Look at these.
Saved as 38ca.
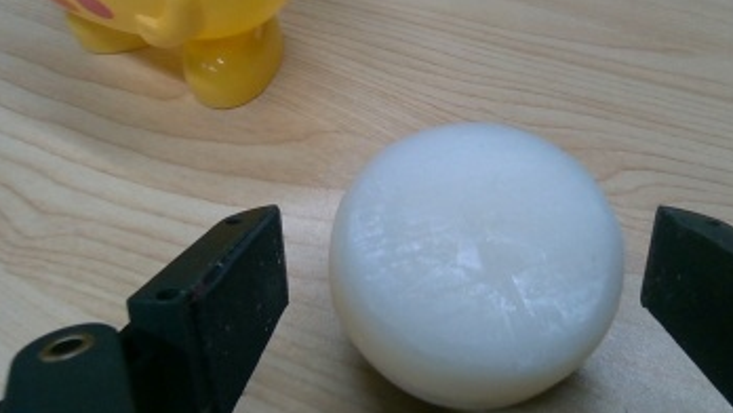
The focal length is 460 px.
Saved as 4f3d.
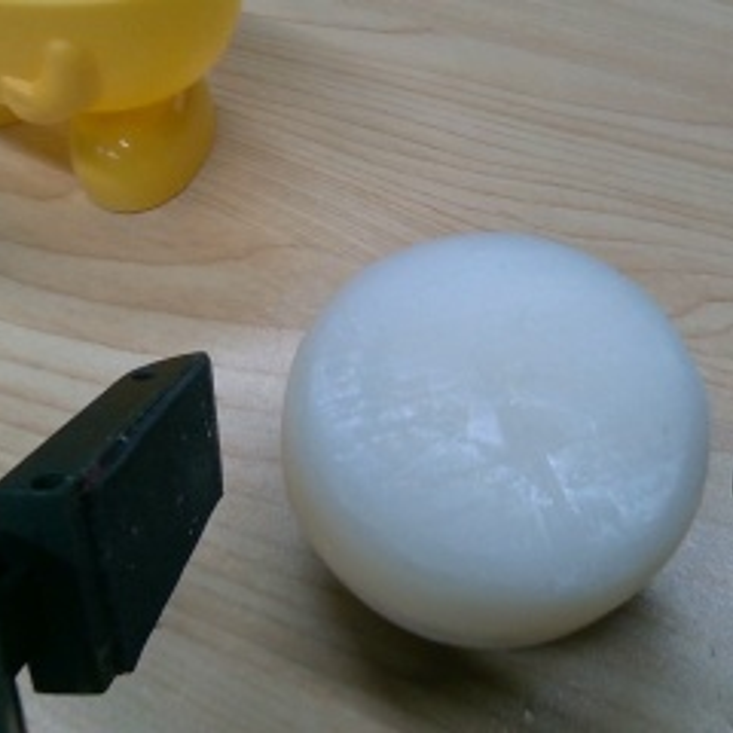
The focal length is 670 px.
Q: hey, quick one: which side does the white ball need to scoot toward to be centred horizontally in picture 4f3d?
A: left
